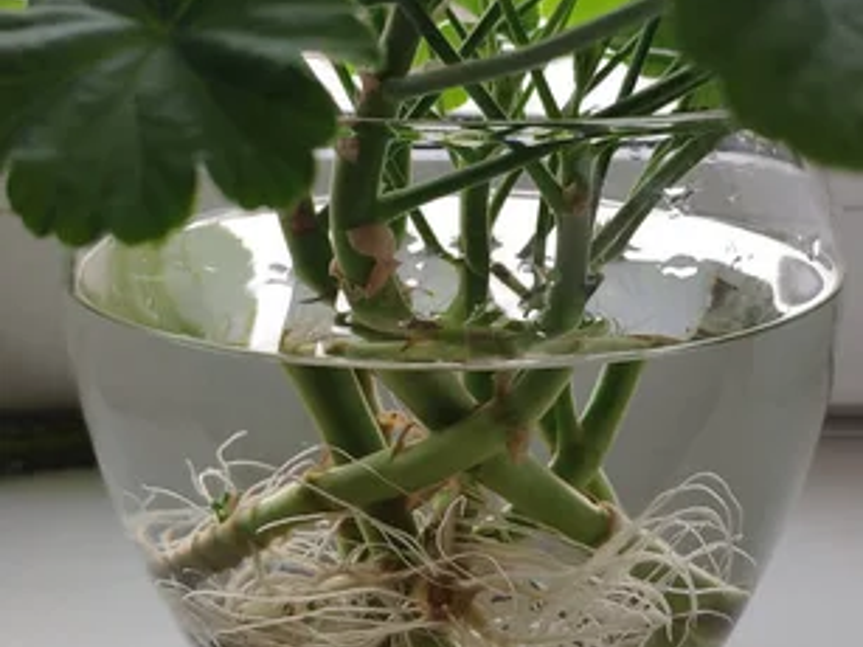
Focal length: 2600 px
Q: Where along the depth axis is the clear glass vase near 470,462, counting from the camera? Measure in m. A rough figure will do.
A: I'd say 0.52 m.
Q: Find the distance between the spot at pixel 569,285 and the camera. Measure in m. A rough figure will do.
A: 0.52 m, roughly.
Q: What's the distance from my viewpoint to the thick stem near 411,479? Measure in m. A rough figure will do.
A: Depth: 0.52 m.
